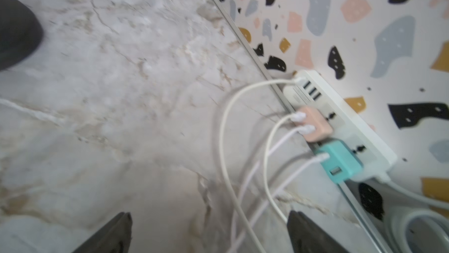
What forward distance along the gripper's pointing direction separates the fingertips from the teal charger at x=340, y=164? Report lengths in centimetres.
8.9

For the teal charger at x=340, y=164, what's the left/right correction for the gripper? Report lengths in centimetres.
14.4 right

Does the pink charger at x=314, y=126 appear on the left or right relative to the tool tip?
right

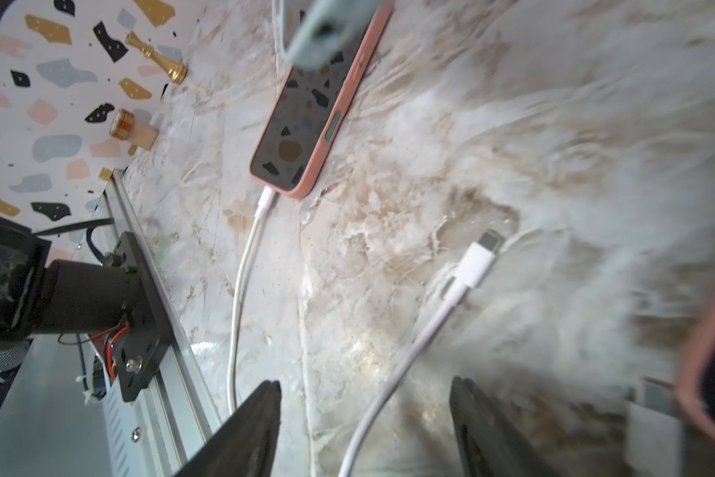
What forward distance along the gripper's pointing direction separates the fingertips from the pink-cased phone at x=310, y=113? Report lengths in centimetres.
14.4

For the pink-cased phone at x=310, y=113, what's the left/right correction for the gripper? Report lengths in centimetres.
4.3 left

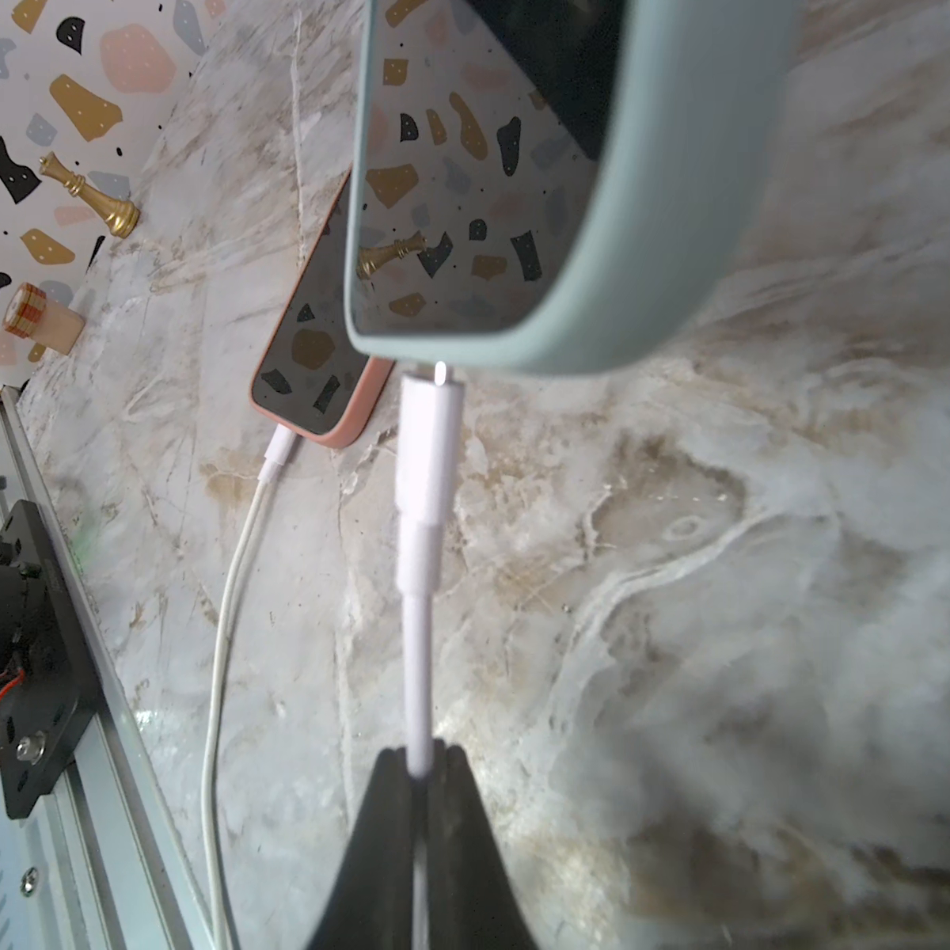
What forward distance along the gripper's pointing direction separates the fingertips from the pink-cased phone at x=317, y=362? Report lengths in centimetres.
14.8

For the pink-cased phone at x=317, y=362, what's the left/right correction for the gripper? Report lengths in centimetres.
4.5 left

